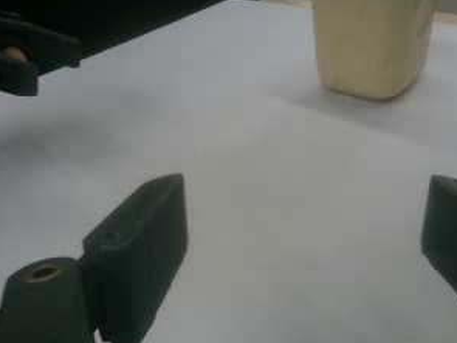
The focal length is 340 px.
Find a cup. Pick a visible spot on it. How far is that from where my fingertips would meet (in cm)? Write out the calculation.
Where the fingertips would meet: at (300, 190), depth: about 11.2 cm
Cup: at (374, 19), depth: about 24.8 cm
Ahead = object depth - fingertip depth = 24.8 - 11.2 = 13.6 cm
Right of the fingertips: about 6.5 cm
Down from the fingertips: about -11.8 cm
Straight-line distance = sqrt(ahead^2 + right^2 + down^2) = sqrt(13.6^2 + 6.5^2 + (-11.8)^2) = 19.1 cm
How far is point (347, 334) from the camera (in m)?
0.156
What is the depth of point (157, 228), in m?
0.077
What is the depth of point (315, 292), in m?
0.174
